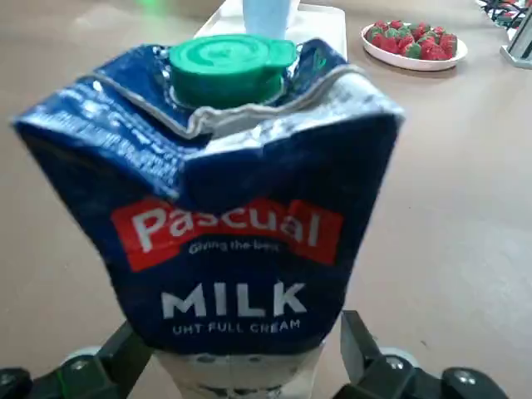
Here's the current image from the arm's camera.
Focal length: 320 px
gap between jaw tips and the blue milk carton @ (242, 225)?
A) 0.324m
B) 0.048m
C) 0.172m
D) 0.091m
D
